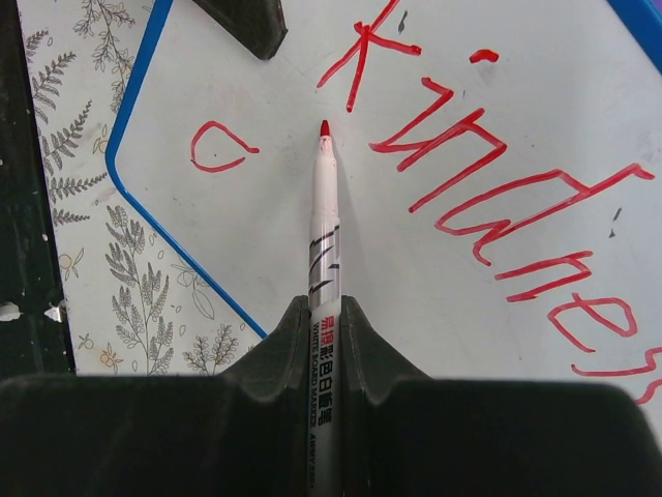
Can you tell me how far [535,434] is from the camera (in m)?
0.030

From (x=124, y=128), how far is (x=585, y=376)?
0.221 m

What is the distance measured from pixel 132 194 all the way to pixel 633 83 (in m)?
0.216

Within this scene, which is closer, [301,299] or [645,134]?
[645,134]

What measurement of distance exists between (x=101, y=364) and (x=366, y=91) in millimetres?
227

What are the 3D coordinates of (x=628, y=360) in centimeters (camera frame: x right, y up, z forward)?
(10.0, -3.6, 13.6)

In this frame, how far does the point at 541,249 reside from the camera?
0.425ft

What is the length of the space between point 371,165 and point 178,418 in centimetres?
12.1

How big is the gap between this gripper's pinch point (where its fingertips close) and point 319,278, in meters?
0.027

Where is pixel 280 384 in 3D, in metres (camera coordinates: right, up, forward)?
(-0.009, -0.023, 0.070)

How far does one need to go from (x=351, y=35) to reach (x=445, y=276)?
88mm

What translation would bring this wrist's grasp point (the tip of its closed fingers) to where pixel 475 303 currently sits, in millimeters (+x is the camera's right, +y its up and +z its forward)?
(55, 0, 3)

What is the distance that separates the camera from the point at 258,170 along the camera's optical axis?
0.166m

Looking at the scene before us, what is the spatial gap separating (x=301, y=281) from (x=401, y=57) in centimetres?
10.7

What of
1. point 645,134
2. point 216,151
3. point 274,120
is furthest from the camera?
point 216,151

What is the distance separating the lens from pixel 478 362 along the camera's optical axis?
16.6 centimetres

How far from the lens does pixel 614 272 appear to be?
12.3 cm

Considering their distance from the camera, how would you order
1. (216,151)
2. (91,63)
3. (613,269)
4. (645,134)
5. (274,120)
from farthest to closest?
(91,63) > (216,151) > (274,120) > (613,269) > (645,134)

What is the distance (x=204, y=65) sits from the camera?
5.91 inches

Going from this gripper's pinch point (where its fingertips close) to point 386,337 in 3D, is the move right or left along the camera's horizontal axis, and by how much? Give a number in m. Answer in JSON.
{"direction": "right", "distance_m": 0.026}

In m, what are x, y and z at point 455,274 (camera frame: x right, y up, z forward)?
(0.046, -0.008, 0.149)

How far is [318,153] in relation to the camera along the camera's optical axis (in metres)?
0.138

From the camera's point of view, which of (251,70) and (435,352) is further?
(435,352)

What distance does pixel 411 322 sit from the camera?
0.565 ft

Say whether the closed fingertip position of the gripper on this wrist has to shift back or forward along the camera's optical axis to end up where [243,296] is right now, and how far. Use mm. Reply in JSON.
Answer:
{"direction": "forward", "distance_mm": 72}

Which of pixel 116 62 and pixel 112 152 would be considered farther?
pixel 116 62

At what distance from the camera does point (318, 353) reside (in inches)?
4.00
